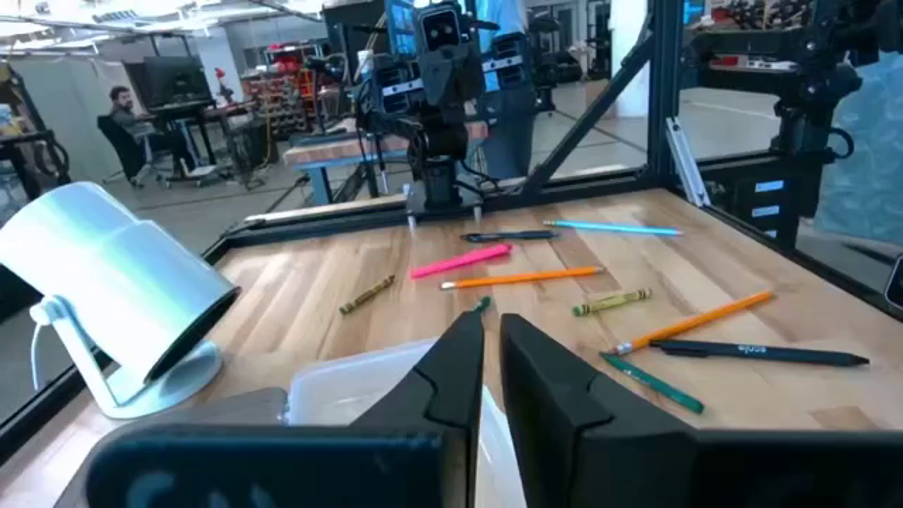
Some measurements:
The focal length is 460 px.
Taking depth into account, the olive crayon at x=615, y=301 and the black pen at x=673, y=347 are 4 inches apart.
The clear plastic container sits 14 inches from the camera.
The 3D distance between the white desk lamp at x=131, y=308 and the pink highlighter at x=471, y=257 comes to 14 inches.
